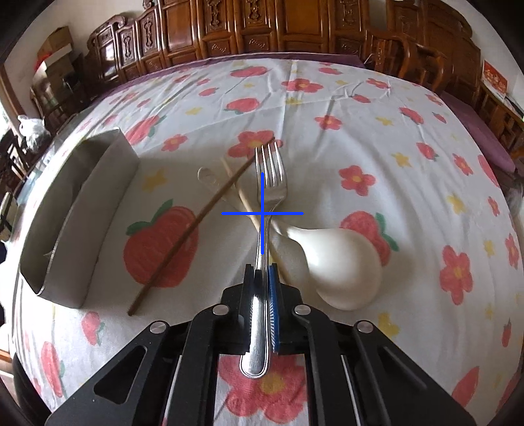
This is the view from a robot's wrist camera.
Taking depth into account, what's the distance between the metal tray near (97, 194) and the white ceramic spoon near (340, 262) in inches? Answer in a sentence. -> The metal tray near (97, 194) and the white ceramic spoon near (340, 262) are 8.7 in apart.
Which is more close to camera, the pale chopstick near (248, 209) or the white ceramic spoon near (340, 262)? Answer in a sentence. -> Of the white ceramic spoon near (340, 262) and the pale chopstick near (248, 209), the one nearer the lens is the white ceramic spoon.
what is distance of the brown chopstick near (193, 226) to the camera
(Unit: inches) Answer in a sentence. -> The z-distance from the camera to the brown chopstick near (193, 226) is 6.4 in.
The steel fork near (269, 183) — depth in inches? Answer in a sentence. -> In this image, the depth of the steel fork near (269, 183) is roughly 6.8 in.
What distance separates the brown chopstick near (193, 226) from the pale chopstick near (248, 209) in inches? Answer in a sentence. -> From the brown chopstick near (193, 226) to the pale chopstick near (248, 209) it is 1.9 in.
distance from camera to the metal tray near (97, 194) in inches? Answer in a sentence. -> The metal tray near (97, 194) is at a depth of 6.0 in.
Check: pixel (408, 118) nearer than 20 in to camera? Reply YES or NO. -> YES
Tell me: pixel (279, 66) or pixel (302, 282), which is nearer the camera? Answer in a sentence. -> Of pixel (279, 66) and pixel (302, 282), the shallower in depth is pixel (302, 282).
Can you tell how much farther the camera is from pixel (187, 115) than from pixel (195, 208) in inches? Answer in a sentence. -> The offset in depth of pixel (187, 115) relative to pixel (195, 208) is 3.5 in.
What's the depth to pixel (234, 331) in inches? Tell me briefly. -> The distance between the lens and pixel (234, 331) is 2.8 in.
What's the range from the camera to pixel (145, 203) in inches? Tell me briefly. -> Looking through the camera, pixel (145, 203) is about 7.1 in away.
